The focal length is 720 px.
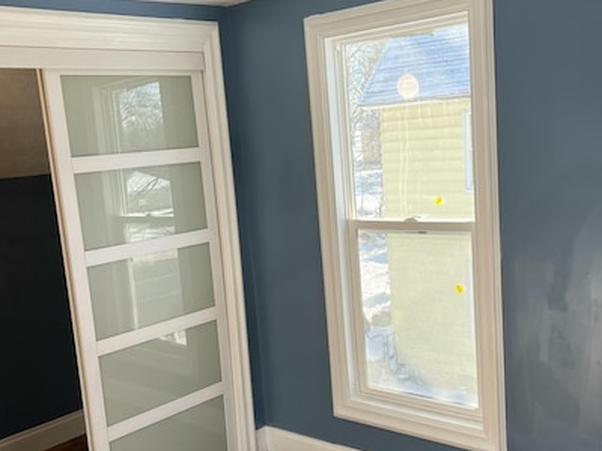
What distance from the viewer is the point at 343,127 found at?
3.30 m

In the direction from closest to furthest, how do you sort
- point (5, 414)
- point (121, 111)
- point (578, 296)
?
point (578, 296)
point (121, 111)
point (5, 414)

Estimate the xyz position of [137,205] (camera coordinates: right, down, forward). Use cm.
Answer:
(-74, -9, 327)

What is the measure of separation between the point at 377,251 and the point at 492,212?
2.11ft

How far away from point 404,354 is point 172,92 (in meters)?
1.62

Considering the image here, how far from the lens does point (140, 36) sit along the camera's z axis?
3195 mm

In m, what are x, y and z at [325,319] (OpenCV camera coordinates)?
(0.12, 0.45, 3.46)

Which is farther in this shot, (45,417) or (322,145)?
(45,417)

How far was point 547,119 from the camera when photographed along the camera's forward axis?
2.64m

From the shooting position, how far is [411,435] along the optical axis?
323cm

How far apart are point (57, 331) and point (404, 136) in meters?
2.38

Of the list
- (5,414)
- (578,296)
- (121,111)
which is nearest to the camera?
(578,296)

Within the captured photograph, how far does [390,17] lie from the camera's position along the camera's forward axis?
9.83 feet

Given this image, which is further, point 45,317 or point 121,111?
point 45,317

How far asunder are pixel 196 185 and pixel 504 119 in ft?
4.92

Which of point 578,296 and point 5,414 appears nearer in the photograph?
point 578,296

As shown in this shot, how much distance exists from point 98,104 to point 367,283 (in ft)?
4.69

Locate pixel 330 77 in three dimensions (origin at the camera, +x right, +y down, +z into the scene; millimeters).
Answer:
(130, -657, 3258)

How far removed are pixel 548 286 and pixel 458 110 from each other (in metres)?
0.78

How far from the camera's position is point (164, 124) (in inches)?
133

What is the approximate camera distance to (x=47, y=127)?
2.97 metres

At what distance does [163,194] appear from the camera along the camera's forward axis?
3.37 m

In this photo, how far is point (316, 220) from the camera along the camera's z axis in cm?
342
